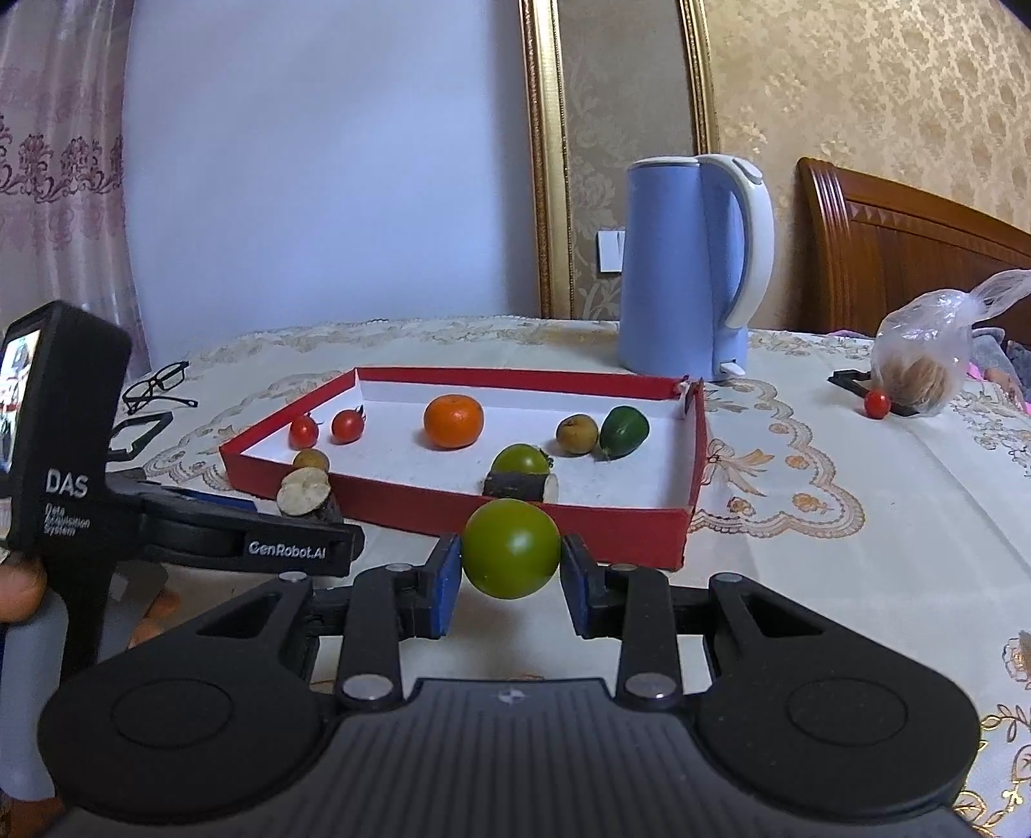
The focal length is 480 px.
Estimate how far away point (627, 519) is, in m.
0.212
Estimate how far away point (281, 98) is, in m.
0.913
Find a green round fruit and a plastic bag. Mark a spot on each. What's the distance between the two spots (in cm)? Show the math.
Green round fruit: at (510, 542), depth ≈ 13.3 cm
Plastic bag: at (921, 356), depth ≈ 31.9 cm
Gap in the image plane ≈ 39.2 cm
Depth gap = 31.9 − 13.3 = 18.6 cm
Total distance = √(gap in the image plane² + depth gap²) = √(39.2² + 18.6²) = 43.4 cm
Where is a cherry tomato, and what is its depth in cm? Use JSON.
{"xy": [348, 423], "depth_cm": 37.1}
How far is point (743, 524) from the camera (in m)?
0.246
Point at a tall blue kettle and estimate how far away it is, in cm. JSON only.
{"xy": [700, 216], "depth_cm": 41.1}
